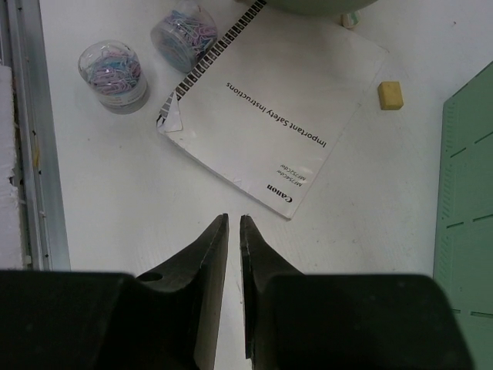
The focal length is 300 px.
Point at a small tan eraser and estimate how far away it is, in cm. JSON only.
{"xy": [389, 89], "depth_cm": 35.5}
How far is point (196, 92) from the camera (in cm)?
33.5
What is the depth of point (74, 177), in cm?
32.5
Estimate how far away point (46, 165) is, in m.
0.333
